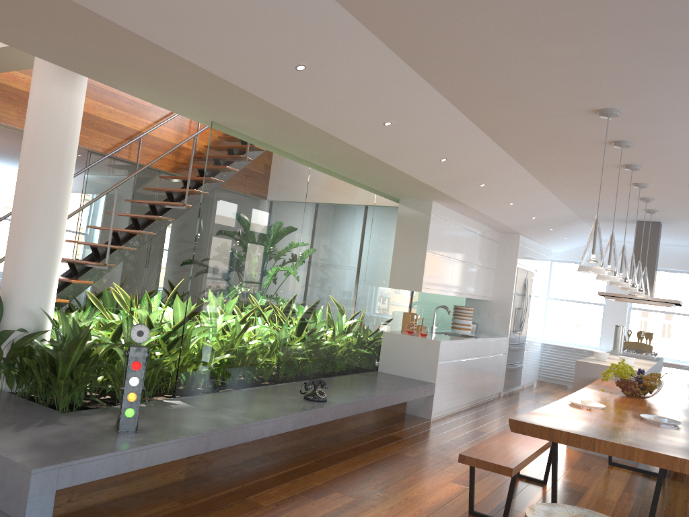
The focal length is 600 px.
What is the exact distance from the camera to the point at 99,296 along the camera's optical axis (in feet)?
17.3

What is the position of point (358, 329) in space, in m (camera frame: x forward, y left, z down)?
(6.06, -0.15, 0.72)

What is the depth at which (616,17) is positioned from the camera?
2479 mm

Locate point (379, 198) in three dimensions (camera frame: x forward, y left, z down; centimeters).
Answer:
(620, -37, -62)

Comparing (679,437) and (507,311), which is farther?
(507,311)

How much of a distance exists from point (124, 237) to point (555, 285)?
7724 millimetres

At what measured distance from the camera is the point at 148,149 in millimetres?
6482

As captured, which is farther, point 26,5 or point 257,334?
point 257,334

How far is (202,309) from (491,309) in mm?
5289

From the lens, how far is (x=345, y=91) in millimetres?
3471

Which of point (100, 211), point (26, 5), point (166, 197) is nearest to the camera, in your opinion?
point (26, 5)

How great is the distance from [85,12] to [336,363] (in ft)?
13.1

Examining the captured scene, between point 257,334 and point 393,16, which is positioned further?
point 257,334

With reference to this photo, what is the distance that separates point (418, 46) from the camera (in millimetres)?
3031

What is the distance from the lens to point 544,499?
405 cm

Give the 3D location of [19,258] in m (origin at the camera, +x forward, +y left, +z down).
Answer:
(3.77, 2.06, 0.00)

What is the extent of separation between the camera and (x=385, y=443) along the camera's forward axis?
496cm

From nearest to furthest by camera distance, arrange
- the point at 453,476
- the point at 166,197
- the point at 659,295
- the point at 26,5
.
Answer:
the point at 26,5, the point at 453,476, the point at 166,197, the point at 659,295

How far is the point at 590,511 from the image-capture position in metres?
2.71

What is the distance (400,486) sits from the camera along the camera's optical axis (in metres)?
3.94

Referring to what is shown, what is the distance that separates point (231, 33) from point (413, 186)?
3156 millimetres

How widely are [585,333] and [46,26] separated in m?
9.67

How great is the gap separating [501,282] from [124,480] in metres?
6.27
